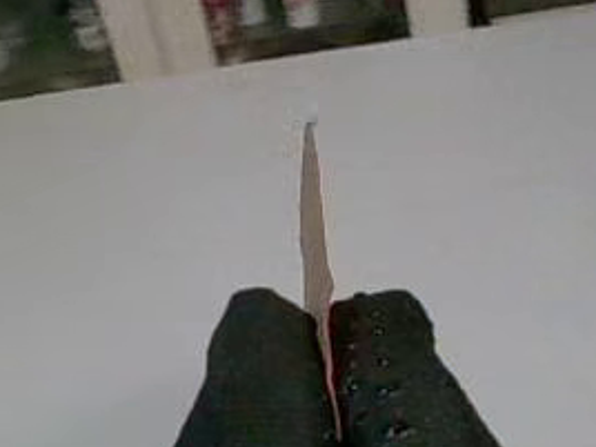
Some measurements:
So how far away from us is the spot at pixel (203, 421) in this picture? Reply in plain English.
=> 7.1cm or so.
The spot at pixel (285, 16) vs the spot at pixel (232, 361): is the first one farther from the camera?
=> yes
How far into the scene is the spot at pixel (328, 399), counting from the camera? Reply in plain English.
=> That's 7.8cm.
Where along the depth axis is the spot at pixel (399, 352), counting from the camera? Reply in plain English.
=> 8.0cm.
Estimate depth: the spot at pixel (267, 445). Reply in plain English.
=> About 6.7cm from the camera.
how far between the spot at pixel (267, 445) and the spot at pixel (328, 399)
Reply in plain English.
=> Estimated: 1.2cm.
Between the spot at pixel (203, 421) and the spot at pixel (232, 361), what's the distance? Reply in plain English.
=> About 1.0cm apart.
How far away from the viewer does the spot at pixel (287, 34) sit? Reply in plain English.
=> About 98.2cm from the camera.
